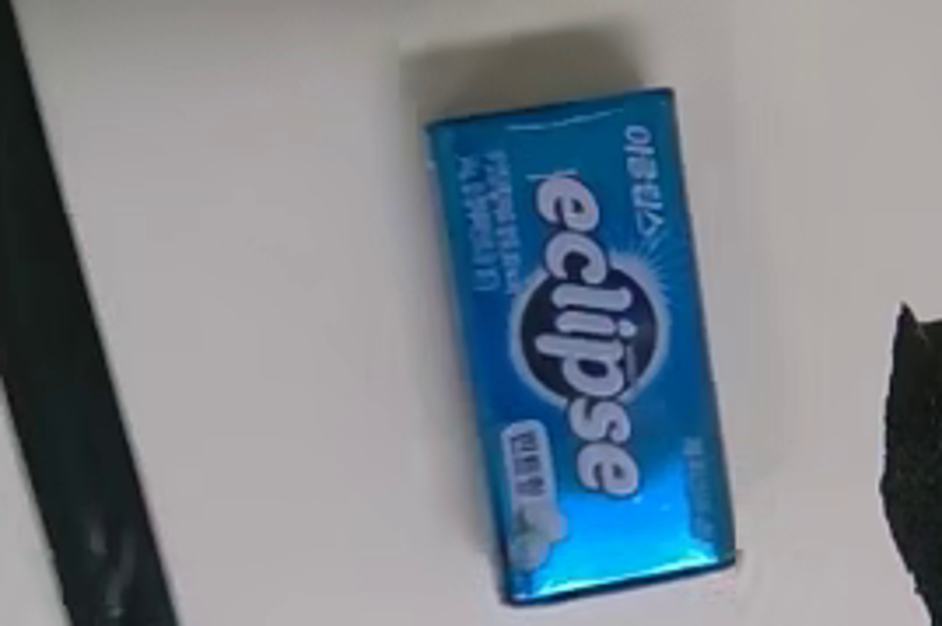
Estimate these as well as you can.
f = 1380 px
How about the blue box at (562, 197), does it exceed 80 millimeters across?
no

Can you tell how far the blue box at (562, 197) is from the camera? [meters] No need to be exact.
approx. 0.21 meters

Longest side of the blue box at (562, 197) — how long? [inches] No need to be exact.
approx. 3 inches

